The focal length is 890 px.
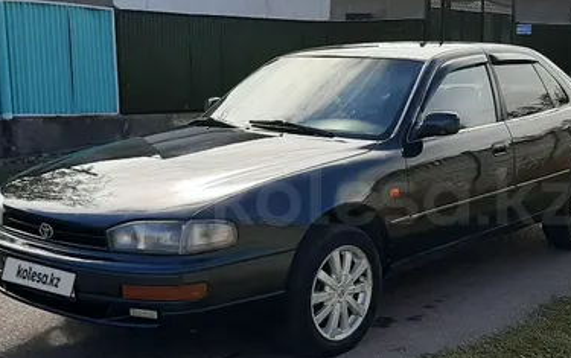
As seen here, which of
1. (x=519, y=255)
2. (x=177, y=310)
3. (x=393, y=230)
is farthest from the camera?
(x=519, y=255)

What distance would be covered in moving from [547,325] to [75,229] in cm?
261

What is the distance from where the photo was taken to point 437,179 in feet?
16.7

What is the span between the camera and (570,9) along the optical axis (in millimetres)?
28543

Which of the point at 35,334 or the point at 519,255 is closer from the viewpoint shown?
the point at 35,334

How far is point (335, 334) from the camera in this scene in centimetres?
454

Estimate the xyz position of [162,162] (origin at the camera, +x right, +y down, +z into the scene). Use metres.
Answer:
(-0.64, -0.09, 4.82)

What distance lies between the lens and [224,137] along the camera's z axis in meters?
5.27

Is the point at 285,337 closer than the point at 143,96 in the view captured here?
Yes

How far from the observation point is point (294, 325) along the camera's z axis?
4.32 m

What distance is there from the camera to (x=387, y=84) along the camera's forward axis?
5342 mm

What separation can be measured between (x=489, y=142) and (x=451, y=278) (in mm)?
1036

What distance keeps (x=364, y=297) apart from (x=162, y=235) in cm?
121

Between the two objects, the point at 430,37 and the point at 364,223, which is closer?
the point at 364,223

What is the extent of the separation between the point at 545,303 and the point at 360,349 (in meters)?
1.40

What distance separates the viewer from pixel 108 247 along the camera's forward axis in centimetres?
409

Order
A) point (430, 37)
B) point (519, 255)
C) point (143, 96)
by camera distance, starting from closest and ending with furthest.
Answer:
point (519, 255), point (143, 96), point (430, 37)

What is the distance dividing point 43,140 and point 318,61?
624 cm

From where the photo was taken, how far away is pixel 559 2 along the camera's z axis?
28973 mm

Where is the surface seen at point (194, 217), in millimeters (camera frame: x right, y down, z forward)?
(-401, 170, 4029)

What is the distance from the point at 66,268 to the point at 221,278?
71cm

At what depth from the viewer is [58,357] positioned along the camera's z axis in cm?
466

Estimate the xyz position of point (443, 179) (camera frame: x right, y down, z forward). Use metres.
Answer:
(0.93, 0.00, 5.14)
